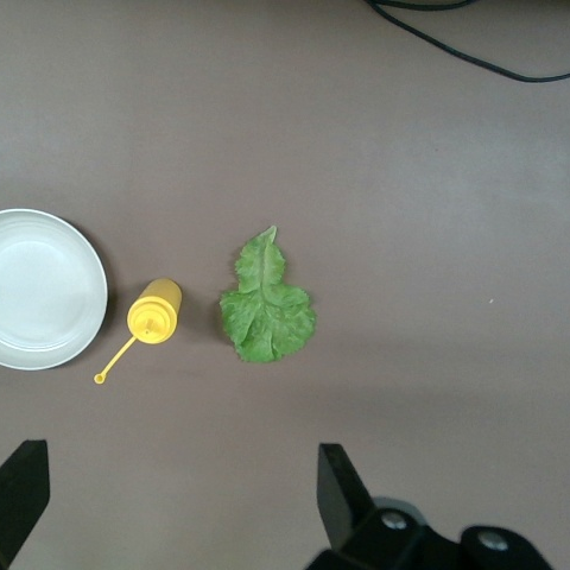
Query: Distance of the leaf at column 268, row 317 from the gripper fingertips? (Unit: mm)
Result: 419
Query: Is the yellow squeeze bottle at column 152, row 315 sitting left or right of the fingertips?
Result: left
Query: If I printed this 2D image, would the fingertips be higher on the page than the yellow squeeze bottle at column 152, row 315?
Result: no
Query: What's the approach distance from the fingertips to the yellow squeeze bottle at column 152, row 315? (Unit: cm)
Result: 27.4
